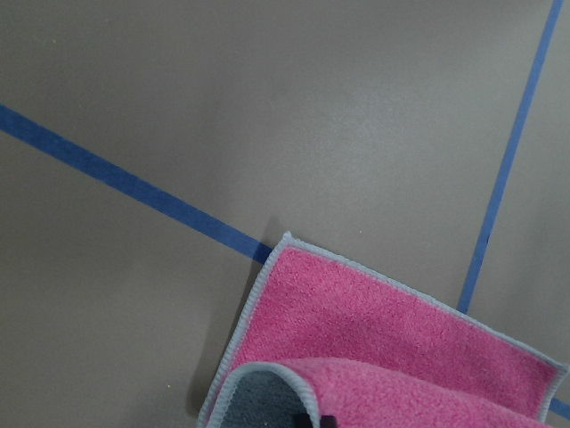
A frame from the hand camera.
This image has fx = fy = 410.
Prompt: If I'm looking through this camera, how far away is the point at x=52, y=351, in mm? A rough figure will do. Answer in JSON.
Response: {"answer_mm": 186}

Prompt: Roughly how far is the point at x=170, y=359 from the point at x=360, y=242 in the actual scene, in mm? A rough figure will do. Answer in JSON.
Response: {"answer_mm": 126}

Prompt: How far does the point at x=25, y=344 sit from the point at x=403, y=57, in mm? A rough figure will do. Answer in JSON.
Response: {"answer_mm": 267}

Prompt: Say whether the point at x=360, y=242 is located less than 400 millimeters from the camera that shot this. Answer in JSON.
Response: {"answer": true}

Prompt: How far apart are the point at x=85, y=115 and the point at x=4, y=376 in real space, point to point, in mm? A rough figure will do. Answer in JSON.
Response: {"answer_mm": 122}

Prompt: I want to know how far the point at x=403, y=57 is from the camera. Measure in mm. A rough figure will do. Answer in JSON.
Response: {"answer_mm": 273}

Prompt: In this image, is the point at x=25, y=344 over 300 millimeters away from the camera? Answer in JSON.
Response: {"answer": false}

